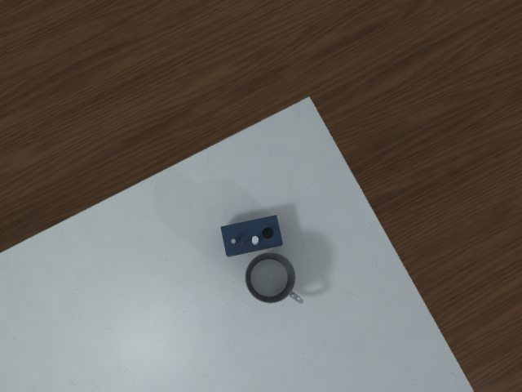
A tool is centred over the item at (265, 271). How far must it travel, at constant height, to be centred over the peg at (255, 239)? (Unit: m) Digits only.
0.075
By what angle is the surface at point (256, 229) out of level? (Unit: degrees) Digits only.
0
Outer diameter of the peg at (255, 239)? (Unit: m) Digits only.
0.013
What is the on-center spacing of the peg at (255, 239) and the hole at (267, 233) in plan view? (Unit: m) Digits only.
0.030
